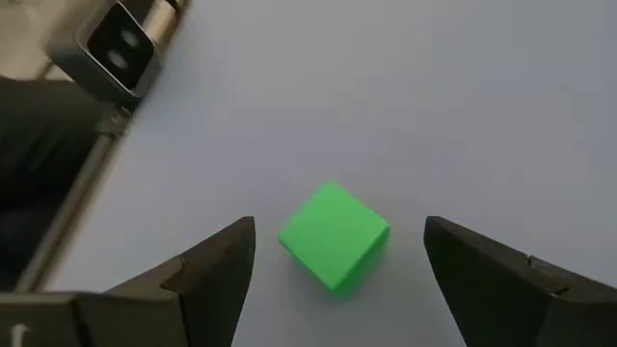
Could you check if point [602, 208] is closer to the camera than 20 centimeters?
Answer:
Yes
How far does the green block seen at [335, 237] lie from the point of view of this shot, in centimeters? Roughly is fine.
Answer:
Roughly 12 centimeters from the viewpoint.
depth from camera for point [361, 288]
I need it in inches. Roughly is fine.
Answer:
Depth: 5 inches.
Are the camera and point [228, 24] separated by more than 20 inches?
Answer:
No
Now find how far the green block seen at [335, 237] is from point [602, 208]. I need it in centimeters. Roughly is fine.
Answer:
12 centimeters or so.
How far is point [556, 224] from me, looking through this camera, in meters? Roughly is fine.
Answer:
About 0.13 meters.
